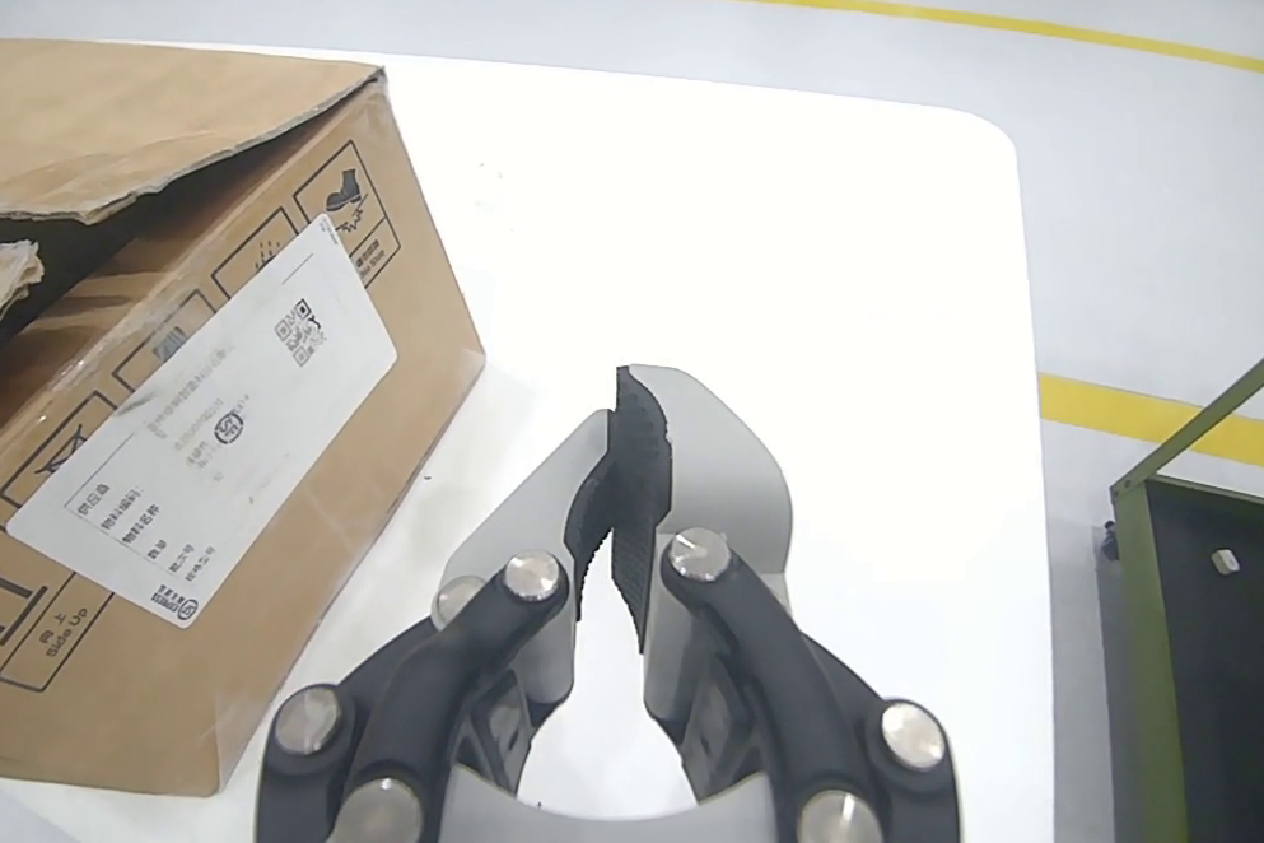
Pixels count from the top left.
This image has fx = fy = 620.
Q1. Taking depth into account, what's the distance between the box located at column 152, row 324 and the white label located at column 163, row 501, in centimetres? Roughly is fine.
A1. 5 centimetres

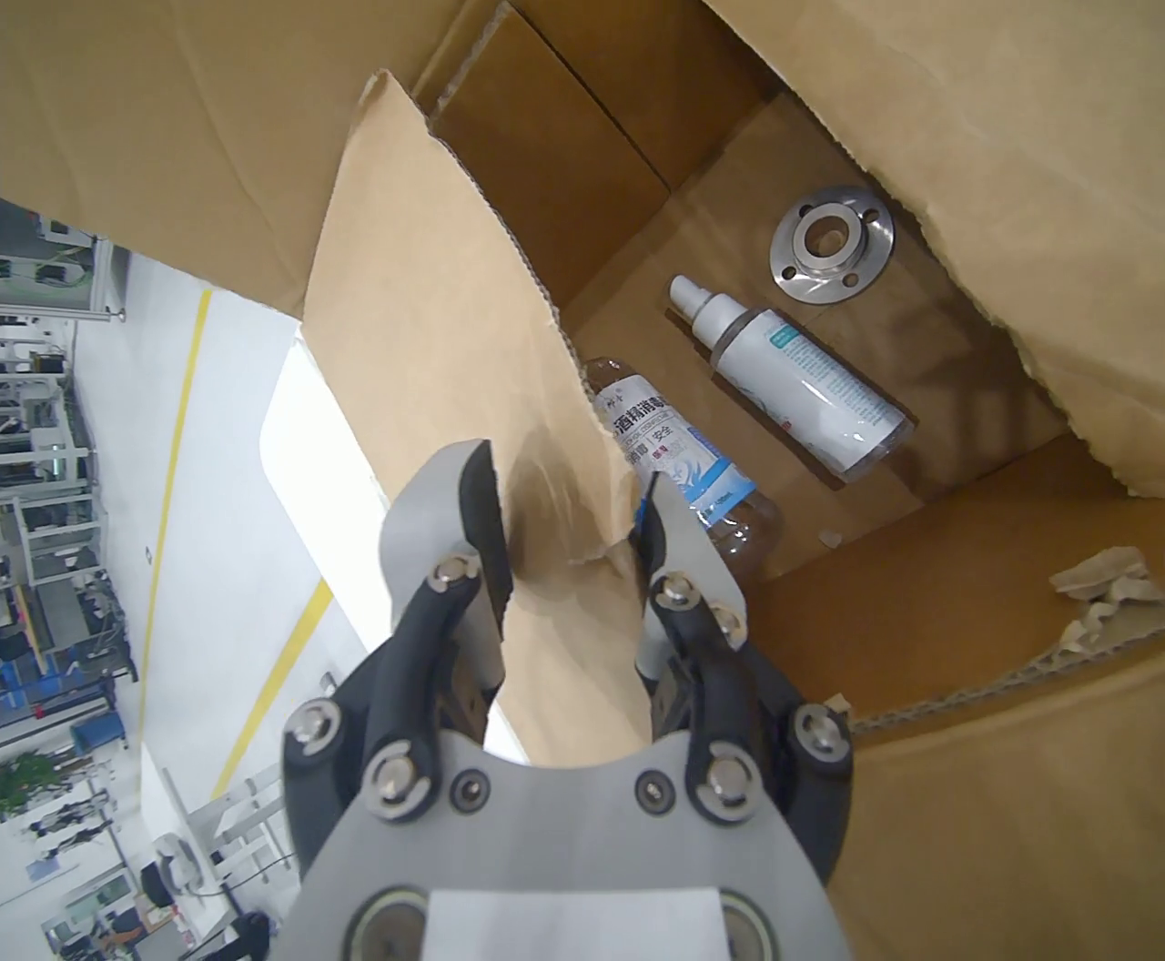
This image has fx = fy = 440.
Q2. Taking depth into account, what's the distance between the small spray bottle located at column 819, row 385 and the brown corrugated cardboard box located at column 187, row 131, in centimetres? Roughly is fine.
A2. 26 centimetres

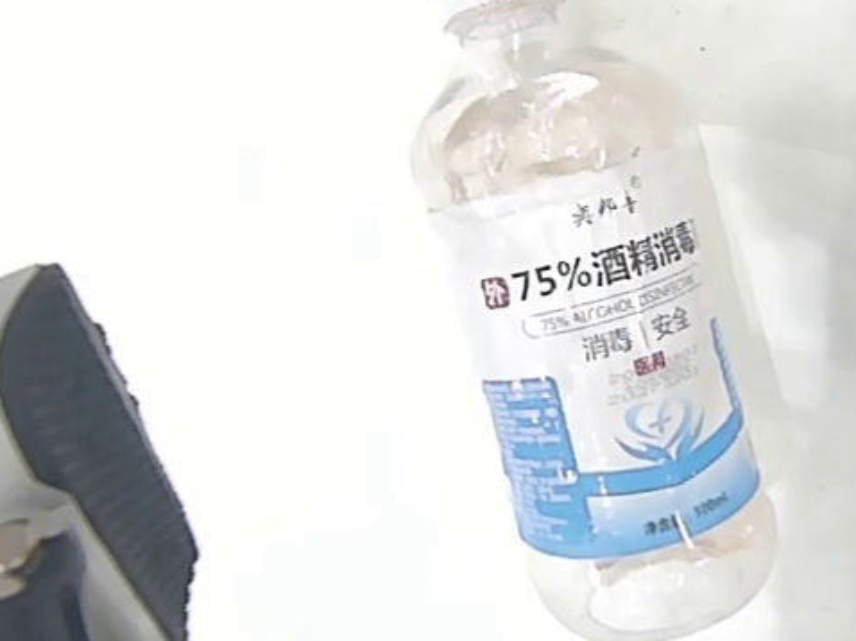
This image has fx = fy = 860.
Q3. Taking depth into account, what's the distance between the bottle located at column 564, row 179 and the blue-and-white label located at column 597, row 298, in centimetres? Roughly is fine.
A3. 3 centimetres

